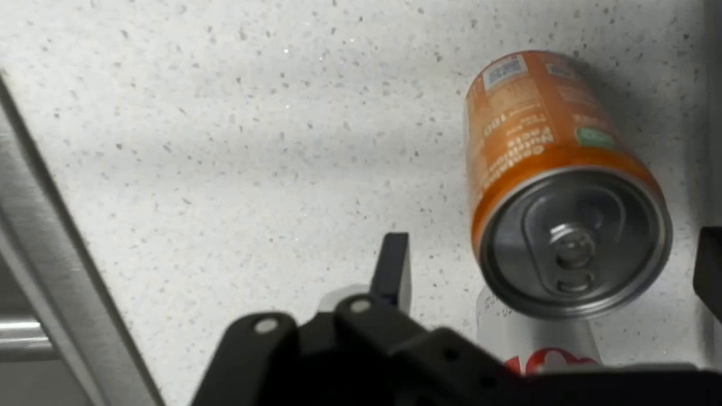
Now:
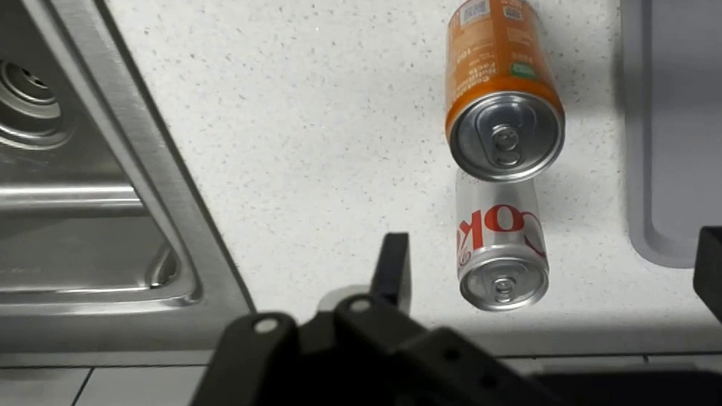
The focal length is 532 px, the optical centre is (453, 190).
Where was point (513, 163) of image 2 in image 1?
[582, 288]
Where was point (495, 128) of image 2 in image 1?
[555, 231]
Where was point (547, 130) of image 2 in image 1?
[641, 231]
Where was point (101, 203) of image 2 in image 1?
[26, 343]
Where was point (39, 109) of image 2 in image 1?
out of view
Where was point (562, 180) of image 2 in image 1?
hidden
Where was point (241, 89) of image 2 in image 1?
[185, 190]
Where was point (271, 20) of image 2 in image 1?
[226, 95]
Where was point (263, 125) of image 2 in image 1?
[215, 239]
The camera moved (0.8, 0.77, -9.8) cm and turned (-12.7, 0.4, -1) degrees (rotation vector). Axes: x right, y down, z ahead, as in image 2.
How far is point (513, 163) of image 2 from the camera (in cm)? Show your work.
Match in image 1: (582, 288)
Lens distortion: small
Without the rotation = (582, 288) rotated by (12.7, -0.4, 1) degrees = (575, 171)
Parallax in x = 575 - 513 = 62 px
Pixels from centre = 575 - 453 = 122 px
Depth = (focal length * move right - pixels from centre * move ahead) / parallax = (532 * 0.8 - 122 * (-9.8)) / 62 = (425.6 - (-1195.6)) / 62 = 1621.2 / 62 = 26.1 cm
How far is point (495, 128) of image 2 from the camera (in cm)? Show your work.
Match in image 1: (555, 231)
Lens distortion: small
Without the rotation = (555, 231) rotated by (12.7, -0.4, 1) degrees = (552, 114)
Parallax in x = 552 - 495 = 57 px
Pixels from centre = 552 - 453 = 99 px
Depth = (focal length * move right - pixels from centre * move ahead) / parallax = (532 * 0.8 - 99 * (-9.8)) / 57 = (425.6 - (-970.2)) / 57 = 1395.8 / 57 = 24.5 cm
